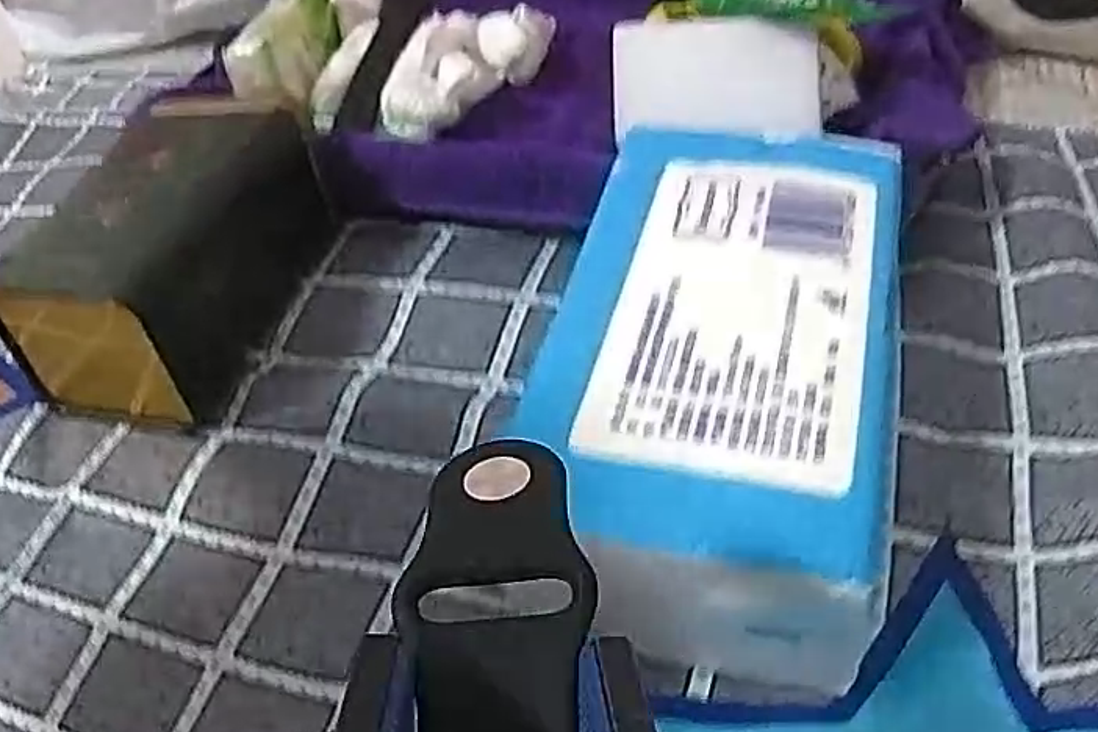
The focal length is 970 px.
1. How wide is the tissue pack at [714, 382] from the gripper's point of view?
8.9 centimetres.
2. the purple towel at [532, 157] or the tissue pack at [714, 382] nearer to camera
The tissue pack.
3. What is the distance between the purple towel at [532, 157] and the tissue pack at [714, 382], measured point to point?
14.8 centimetres.
